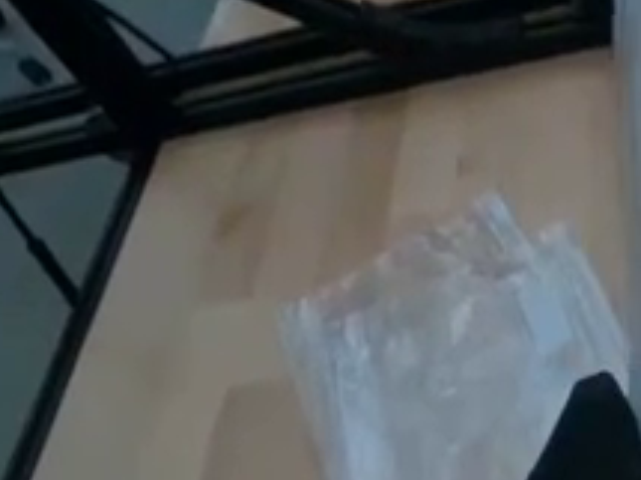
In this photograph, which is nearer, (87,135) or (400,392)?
(400,392)

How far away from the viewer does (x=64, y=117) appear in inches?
32.63

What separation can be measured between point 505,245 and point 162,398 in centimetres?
21.9

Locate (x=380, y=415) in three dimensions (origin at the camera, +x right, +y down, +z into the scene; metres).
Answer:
(0.032, 0.092, 0.513)

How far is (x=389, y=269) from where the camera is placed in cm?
57.5

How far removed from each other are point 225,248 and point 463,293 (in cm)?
18.5

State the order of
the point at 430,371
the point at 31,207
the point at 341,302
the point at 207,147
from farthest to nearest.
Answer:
the point at 31,207 → the point at 207,147 → the point at 341,302 → the point at 430,371

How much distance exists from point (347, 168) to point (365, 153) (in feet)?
0.051

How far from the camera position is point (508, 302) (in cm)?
51.8

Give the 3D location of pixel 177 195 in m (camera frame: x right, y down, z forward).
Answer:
(-0.095, -0.031, 0.720)

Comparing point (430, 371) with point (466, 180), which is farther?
point (466, 180)

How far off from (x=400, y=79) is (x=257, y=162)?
0.115 meters

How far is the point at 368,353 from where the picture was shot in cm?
54.3

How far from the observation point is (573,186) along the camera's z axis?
550 millimetres

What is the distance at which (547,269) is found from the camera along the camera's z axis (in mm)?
519

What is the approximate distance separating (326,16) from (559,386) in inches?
12.02

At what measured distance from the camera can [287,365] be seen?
568 mm

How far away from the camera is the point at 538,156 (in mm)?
579

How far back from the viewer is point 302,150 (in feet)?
2.258

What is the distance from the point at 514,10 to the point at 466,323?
25.4cm

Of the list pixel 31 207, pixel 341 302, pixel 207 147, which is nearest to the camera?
pixel 341 302

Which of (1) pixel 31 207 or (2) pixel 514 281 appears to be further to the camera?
(1) pixel 31 207

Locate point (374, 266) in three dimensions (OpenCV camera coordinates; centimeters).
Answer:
(3.3, 1.6, 58.2)
